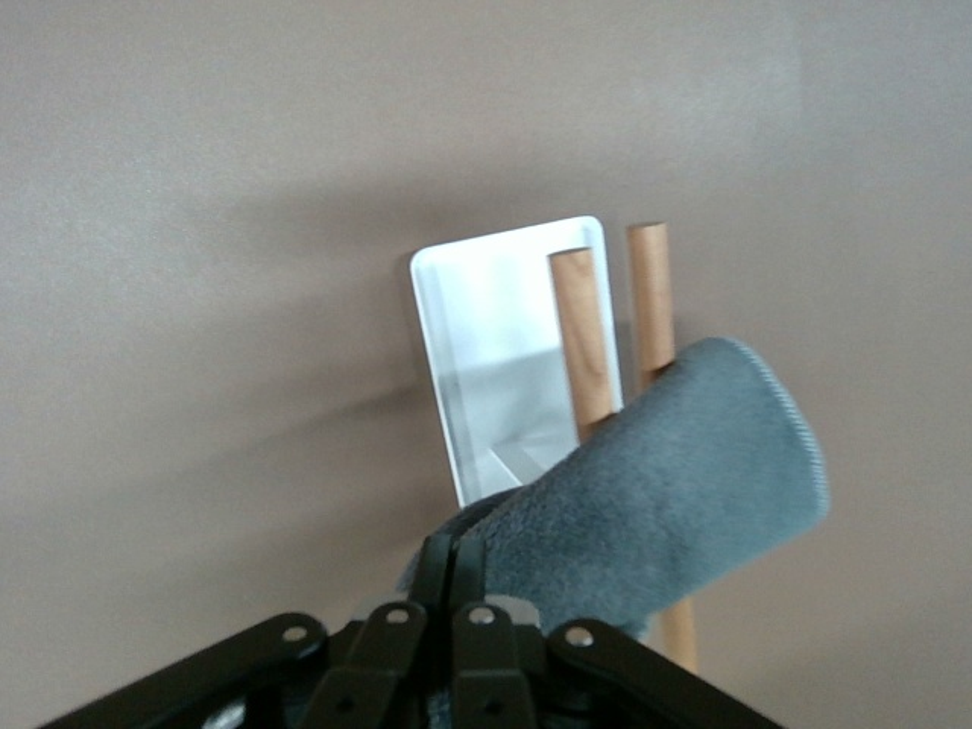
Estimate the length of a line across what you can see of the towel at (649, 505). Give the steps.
Physical size ≈ 5.8 cm
Edge pixels: (593, 438), (712, 579)
Size in pixels = sqrt((712 - 593)^2 + (579 - 438)^2) = 185 px
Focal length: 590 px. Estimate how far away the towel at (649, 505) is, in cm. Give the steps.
Depth = focal length * physical size / size in pixels = 590 * 5.8 / 185 = 18.5 cm
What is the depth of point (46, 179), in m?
0.25
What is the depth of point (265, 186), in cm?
27.7
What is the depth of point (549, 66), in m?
0.30
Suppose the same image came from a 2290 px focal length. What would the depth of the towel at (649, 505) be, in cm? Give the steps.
Depth = focal length * physical size / size in pixels = 2290 * 5.8 / 185 = 71.8 cm
